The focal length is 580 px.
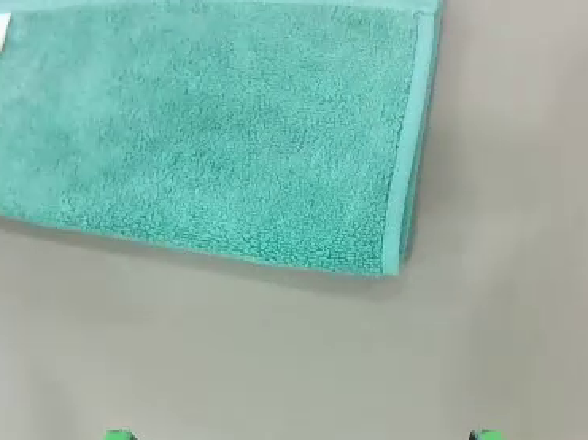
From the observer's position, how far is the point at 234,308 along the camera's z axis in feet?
1.025

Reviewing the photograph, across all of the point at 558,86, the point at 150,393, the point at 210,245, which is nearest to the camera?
the point at 558,86

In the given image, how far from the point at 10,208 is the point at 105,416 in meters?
0.146

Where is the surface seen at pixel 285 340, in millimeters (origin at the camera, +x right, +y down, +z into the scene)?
(-5, 65, 305)

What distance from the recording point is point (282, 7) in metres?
0.298

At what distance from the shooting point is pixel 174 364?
0.323 metres

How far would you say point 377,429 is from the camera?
0.963 feet

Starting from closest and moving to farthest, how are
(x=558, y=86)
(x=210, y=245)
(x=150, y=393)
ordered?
(x=558, y=86) → (x=210, y=245) → (x=150, y=393)

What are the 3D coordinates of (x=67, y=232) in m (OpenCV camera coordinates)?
(-0.139, 0.005, 0.339)

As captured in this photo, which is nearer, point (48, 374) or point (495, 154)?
point (495, 154)

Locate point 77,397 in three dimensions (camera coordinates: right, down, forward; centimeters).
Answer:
(-14.1, 11.2, 34.3)

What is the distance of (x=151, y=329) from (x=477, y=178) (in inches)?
7.85

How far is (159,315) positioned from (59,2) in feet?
0.690

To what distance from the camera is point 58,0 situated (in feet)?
1.099

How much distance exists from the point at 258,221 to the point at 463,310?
0.375ft

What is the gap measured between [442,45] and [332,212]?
10.2 centimetres

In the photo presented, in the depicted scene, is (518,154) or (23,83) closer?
(518,154)

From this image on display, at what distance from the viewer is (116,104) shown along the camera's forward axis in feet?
1.066

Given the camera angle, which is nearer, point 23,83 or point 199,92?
point 199,92

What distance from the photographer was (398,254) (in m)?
0.270

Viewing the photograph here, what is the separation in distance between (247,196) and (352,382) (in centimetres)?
11.3

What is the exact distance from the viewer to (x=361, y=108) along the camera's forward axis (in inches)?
11.40

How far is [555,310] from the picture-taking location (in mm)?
268
